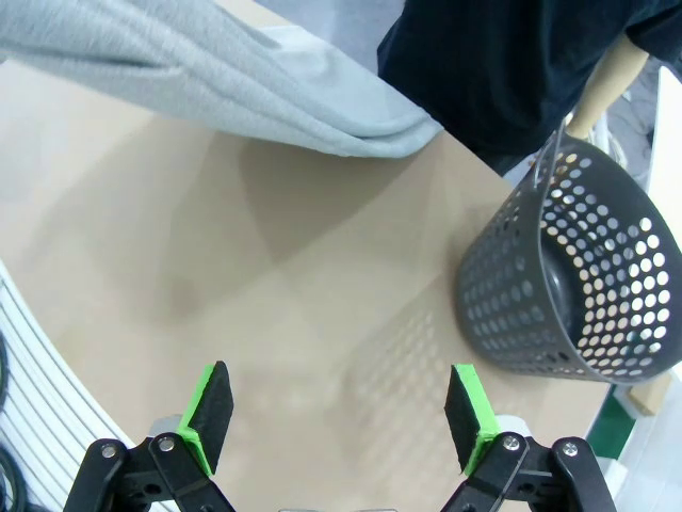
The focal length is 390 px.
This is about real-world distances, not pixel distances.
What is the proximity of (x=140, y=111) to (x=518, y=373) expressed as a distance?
609 mm

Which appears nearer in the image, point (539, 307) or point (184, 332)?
point (539, 307)

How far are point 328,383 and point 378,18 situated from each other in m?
2.140

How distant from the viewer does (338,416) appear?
1.292 ft

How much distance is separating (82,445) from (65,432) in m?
0.027

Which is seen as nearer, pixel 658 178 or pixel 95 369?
pixel 95 369

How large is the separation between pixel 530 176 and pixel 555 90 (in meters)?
0.278

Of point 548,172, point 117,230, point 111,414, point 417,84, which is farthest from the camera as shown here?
point 417,84

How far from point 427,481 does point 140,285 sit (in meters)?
0.396

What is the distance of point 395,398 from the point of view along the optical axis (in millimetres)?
409

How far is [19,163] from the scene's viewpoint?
1.353 ft

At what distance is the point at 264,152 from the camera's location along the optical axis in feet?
1.568

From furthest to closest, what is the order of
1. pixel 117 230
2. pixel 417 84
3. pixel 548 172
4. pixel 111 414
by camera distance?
pixel 417 84 > pixel 117 230 > pixel 111 414 > pixel 548 172

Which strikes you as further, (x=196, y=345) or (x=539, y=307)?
(x=196, y=345)

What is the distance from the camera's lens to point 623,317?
37.4 cm

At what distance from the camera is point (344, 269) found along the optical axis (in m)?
0.446

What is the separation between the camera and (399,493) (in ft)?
1.234

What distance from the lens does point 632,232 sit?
0.363 meters

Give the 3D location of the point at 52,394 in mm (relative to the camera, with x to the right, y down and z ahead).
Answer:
(-333, 148, 339)

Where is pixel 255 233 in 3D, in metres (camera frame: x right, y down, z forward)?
(-0.100, -0.038, 0.442)

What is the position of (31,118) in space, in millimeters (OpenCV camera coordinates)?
(-491, -232, 437)

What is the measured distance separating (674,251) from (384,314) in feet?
1.150

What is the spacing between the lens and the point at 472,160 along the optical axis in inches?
20.93
